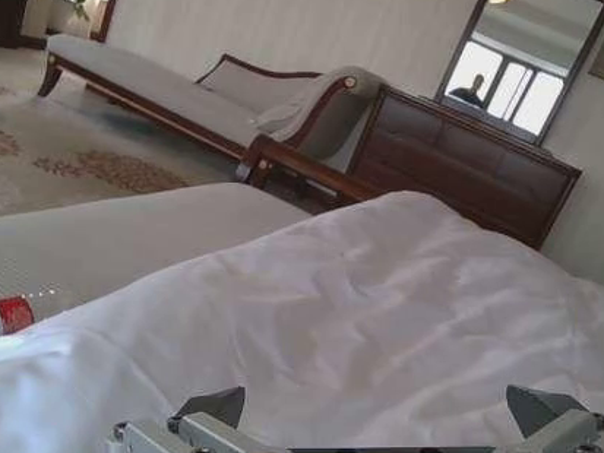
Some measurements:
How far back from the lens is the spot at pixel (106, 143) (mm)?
3120 mm.
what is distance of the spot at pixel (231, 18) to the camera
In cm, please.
381.3 cm.
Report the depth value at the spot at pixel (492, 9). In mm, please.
3244 mm.
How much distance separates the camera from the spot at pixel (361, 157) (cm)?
318.2 cm.
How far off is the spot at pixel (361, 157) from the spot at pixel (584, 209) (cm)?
133.0 cm.
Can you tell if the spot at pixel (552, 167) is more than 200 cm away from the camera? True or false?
True.
